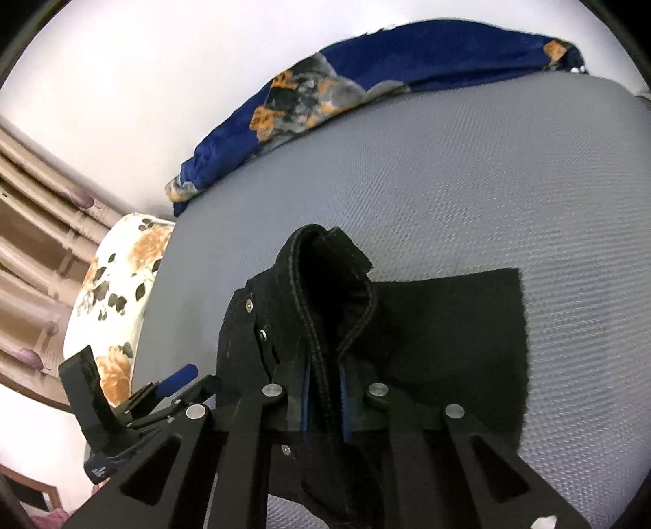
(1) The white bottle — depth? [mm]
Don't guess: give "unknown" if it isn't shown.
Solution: unknown
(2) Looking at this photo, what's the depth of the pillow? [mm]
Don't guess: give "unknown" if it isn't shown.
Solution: About 535 mm from the camera.
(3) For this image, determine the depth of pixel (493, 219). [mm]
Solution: Pixel (493, 219) sits about 178 mm away.
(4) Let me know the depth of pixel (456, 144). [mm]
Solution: It's about 226 mm away.
